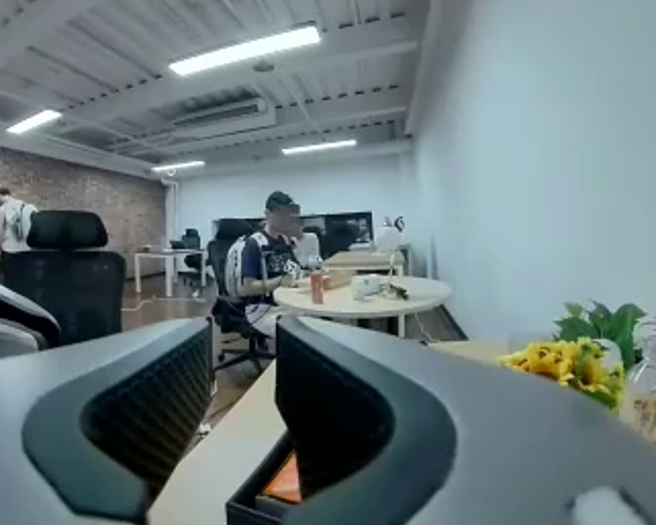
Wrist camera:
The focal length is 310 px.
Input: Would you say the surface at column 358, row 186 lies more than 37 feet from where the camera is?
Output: no
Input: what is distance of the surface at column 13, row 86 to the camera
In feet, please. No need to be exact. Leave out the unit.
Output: 7
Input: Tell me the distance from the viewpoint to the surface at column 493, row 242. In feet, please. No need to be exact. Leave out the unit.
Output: 7
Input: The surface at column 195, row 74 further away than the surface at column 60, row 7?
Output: yes
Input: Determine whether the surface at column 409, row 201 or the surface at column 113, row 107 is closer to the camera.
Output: surface at column 113, row 107
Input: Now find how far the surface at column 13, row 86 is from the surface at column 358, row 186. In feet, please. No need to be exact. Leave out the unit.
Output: 17
